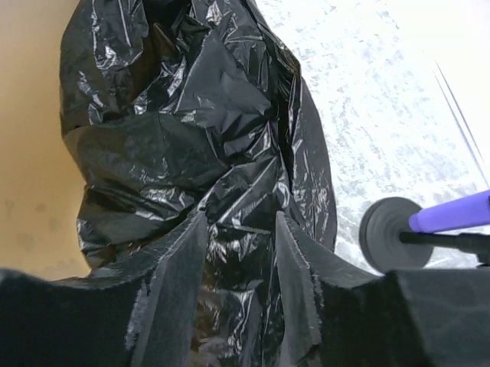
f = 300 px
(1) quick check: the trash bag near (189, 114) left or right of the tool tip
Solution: left
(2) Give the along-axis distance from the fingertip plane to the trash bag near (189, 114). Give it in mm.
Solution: 34 mm
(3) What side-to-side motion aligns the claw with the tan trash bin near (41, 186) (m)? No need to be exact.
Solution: left 0.20 m
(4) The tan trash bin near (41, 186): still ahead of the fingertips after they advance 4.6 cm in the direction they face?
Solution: yes
